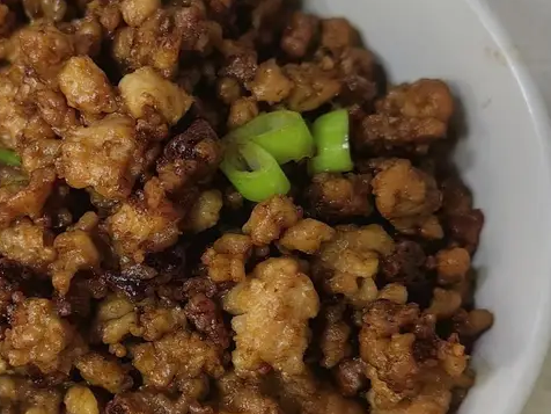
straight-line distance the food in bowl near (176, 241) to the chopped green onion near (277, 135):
2.3 cm.
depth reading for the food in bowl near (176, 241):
19.5 cm.
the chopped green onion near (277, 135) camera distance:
20.0 cm.
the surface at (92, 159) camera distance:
19.1 cm.
